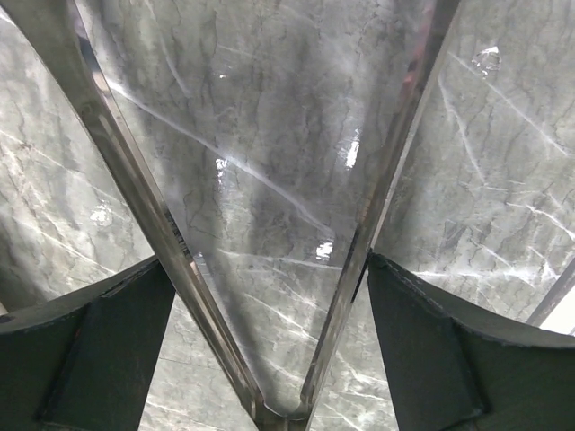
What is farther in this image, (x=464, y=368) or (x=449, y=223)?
(x=449, y=223)

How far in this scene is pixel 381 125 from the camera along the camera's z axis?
0.125 m

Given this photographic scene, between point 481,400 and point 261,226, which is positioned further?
point 261,226

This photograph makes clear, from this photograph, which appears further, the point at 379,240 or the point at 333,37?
the point at 379,240

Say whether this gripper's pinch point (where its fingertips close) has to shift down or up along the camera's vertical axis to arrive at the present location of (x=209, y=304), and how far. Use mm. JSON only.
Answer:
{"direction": "down", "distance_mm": 22}

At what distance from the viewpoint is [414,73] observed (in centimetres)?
11.7

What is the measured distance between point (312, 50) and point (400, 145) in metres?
0.045

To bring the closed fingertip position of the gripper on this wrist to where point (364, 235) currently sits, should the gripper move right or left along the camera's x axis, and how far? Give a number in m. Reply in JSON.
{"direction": "right", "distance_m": 0.038}

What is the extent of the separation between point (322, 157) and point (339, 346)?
0.322ft

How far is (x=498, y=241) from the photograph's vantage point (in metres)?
0.146

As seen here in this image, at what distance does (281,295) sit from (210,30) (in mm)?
111

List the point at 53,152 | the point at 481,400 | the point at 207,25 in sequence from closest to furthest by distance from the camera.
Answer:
the point at 481,400 < the point at 207,25 < the point at 53,152

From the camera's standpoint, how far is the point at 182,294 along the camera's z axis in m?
0.146

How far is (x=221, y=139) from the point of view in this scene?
130 millimetres

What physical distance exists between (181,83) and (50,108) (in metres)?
0.050

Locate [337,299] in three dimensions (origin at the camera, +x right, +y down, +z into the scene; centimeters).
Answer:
(2.4, 3.8, 16.2)

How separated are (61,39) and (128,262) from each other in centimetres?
9.0

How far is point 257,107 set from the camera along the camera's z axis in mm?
124

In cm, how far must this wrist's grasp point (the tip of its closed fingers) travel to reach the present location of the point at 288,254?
0.8

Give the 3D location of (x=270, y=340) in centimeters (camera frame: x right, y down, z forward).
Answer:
(-0.8, 6.2, 17.6)

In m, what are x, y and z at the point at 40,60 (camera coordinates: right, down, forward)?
(-0.084, -0.054, 0.119)

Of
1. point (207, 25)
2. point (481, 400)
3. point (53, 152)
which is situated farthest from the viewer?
point (53, 152)

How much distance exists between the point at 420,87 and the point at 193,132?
81mm

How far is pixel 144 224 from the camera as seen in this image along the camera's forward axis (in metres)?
0.130

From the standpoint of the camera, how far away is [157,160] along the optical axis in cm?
13.4

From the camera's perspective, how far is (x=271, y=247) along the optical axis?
151 mm

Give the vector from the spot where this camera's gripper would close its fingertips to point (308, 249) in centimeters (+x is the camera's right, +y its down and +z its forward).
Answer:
(1.5, -0.4, 0.1)
